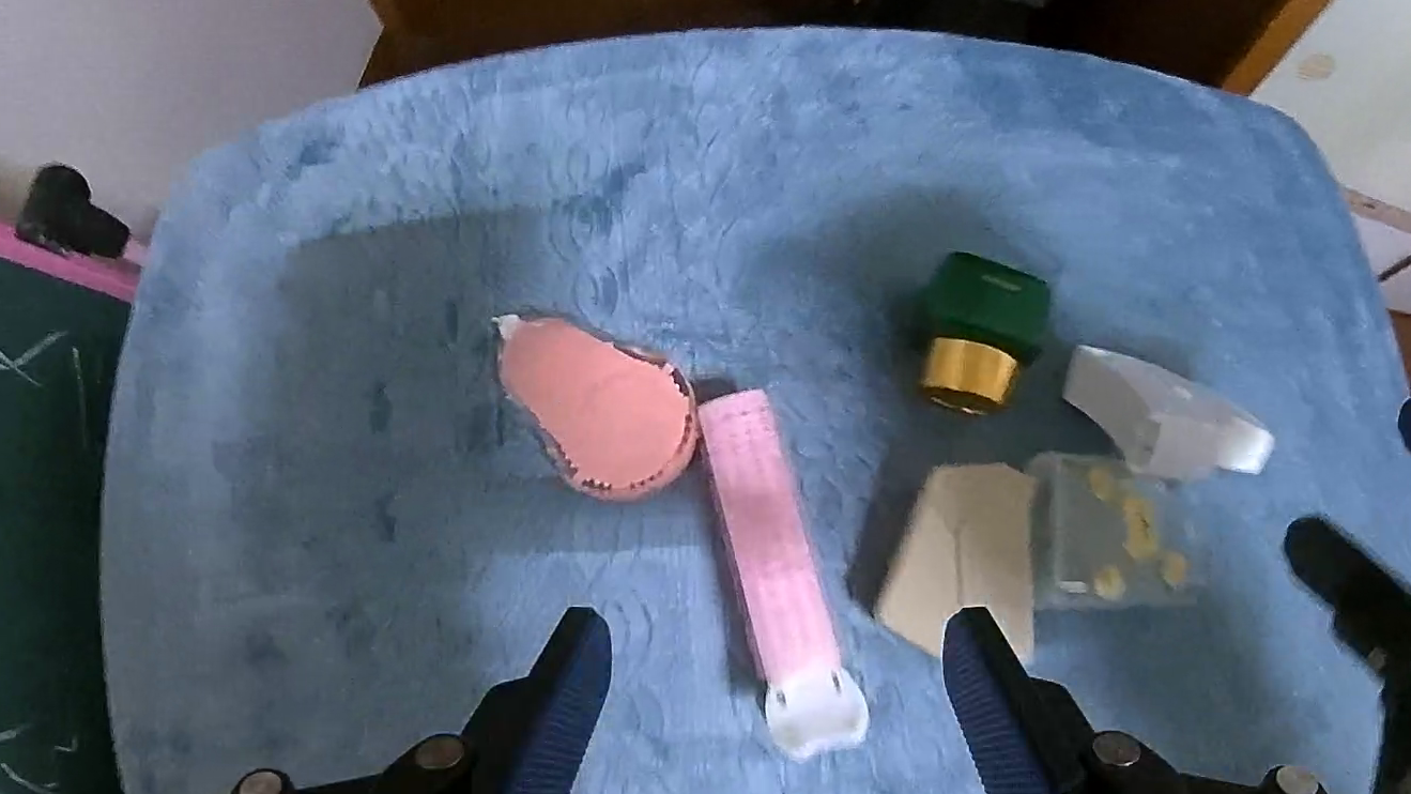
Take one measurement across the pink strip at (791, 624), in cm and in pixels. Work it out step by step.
Physical size ~ 10.2 cm
Endpoints: (726, 396), (827, 751)
Size in the image = sqrt((827 - 726)**2 + (751 - 396)**2) = 369 px
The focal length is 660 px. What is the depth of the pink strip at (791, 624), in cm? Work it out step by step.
Depth = focal length * physical size / size in the image = 660 * 10.2 / 369 = 18.2 cm
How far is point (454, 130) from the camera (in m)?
0.227
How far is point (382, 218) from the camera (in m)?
0.218
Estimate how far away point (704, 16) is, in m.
1.030
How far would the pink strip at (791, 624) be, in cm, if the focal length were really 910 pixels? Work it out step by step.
Depth = focal length * physical size / size in the image = 910 * 10.2 / 369 = 25.2 cm
